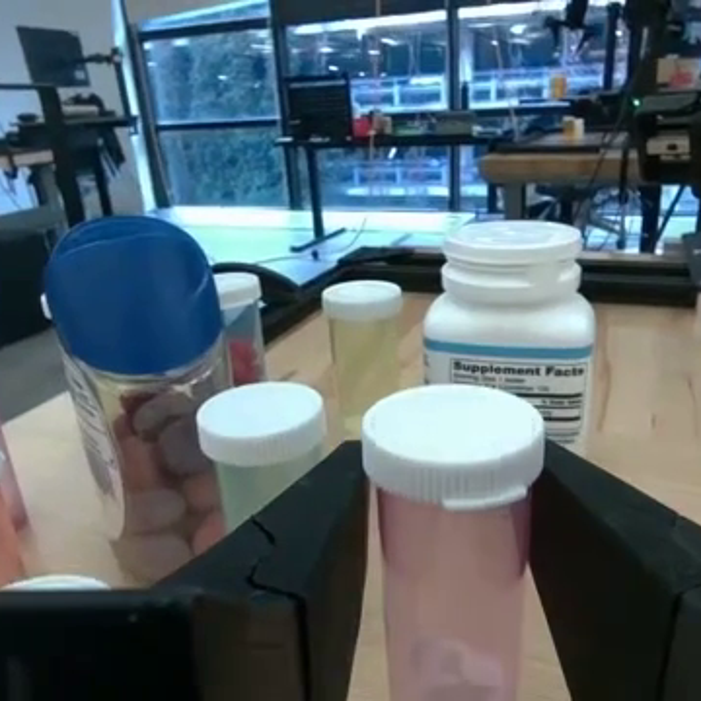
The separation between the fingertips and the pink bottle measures 2.4 centimetres.
